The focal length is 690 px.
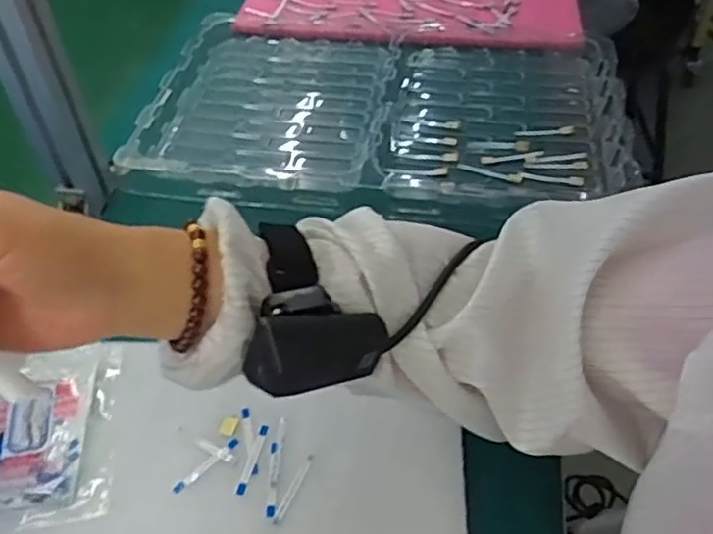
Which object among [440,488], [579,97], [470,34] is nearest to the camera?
[440,488]

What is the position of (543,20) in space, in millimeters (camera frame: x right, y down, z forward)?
(214, -283, 790)

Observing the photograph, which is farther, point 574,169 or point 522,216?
point 574,169

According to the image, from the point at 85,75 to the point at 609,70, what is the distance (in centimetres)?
63.9

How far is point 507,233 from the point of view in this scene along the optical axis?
15.46 inches

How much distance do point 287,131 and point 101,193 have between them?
0.628 feet

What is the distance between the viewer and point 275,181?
62.2 cm

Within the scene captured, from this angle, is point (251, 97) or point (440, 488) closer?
point (440, 488)

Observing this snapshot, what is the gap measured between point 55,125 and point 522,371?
1.424 ft

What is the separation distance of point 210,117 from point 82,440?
38.9 centimetres

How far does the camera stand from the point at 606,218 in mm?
347

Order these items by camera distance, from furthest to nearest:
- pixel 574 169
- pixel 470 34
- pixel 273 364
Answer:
pixel 470 34 > pixel 574 169 > pixel 273 364

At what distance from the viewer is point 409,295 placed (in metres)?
0.368

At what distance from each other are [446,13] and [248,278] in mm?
599

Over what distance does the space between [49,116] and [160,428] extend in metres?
0.282

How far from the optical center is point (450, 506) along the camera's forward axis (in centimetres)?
41.9

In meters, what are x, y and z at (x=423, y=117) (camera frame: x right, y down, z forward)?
(0.068, -0.152, 0.699)

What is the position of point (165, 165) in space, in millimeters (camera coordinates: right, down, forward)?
(-174, -93, 626)

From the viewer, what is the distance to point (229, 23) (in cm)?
81.9

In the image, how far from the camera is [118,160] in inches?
24.87

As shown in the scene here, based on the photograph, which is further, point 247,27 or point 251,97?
point 247,27

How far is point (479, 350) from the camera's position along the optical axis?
0.360 metres

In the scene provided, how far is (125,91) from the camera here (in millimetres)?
899
